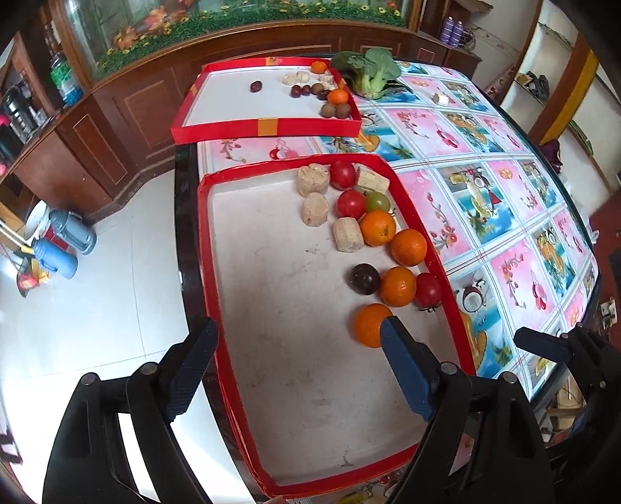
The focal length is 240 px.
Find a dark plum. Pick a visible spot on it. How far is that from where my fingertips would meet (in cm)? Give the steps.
Where the fingertips would meet: pixel (298, 316), depth ≈ 13.1 cm
Dark plum: pixel (365, 278), depth ≈ 19.3 cm
Ahead = object depth - fingertip depth = 19.3 - 13.1 = 6.2 cm
Right of the fingertips ≈ 5.6 cm
Down from the fingertips ≈ -1.5 cm
Straight-line distance = √(ahead² + right² + down²) = √(6.2² + 5.6² + (-1.5)²) = 8.5 cm
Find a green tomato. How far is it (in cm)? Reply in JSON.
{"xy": [377, 201], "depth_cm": 22.9}
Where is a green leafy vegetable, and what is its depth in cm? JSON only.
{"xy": [369, 74], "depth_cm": 30.7}
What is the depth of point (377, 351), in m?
0.188
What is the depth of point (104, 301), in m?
0.940
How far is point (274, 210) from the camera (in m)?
0.240
